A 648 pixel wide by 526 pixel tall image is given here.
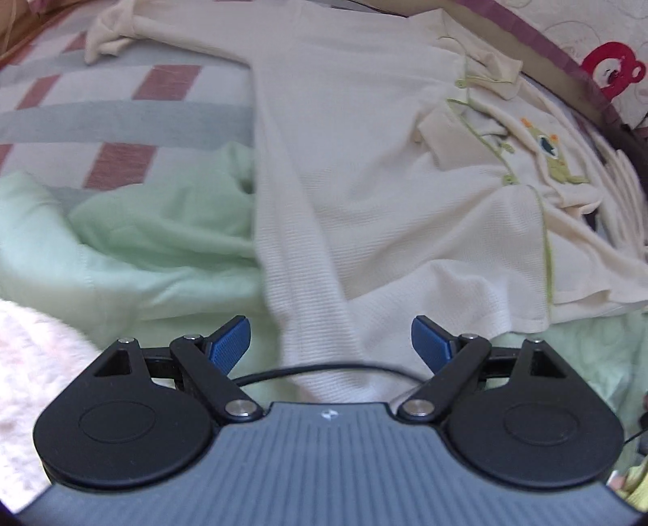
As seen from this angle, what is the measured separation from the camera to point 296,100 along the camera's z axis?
28.1 centimetres

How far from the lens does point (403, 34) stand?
407 mm

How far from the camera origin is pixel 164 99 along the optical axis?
258 millimetres

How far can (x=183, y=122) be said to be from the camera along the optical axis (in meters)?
0.252

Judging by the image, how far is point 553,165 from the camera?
1.166 ft

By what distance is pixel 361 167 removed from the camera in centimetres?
25.9

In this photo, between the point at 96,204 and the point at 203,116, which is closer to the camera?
the point at 96,204

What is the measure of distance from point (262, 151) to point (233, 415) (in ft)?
0.693

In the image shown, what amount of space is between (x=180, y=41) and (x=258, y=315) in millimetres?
372

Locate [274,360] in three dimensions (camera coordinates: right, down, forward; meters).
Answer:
(-0.036, 0.078, 0.194)

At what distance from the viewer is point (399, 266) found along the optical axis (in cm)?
22.6

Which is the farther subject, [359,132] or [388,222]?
[359,132]

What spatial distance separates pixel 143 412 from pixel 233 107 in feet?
0.947

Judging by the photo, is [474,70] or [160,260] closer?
[160,260]

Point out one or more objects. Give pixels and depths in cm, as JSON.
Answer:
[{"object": "cream garment", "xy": [365, 170], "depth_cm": 25.8}]

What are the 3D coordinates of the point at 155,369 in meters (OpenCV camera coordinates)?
(-0.054, 0.039, 0.078)

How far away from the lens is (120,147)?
0.227m

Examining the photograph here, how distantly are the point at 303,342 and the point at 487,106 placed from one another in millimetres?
400
